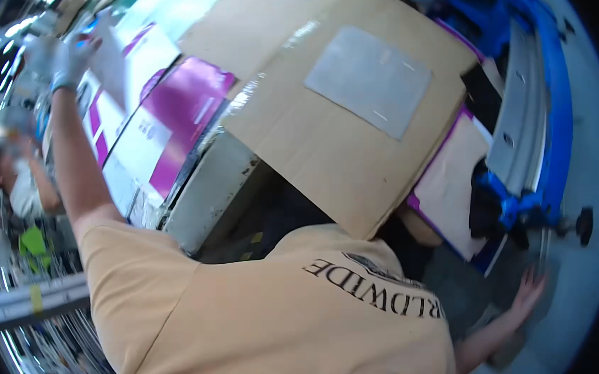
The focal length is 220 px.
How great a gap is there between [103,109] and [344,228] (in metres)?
0.892

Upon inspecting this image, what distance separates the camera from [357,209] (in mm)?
382

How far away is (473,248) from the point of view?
1.145ft

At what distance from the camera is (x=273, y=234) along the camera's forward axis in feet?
2.089

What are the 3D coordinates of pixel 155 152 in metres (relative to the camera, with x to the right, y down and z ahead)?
(-0.367, -0.088, 0.470)

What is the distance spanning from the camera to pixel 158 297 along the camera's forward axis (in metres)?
0.130

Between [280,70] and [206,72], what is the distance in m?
0.197

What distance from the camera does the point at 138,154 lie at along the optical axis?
0.481 m

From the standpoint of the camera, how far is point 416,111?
36.6cm

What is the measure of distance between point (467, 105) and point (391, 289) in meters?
0.428

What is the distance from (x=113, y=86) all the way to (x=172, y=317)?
85.2cm

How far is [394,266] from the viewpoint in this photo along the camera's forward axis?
0.322m

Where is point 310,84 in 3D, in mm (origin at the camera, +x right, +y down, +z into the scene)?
(23, -199, 394)

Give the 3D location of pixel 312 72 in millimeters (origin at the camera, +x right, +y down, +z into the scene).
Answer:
(28, -226, 392)

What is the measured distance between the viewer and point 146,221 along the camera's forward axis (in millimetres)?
481

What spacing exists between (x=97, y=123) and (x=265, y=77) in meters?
0.693

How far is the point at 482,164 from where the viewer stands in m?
0.187
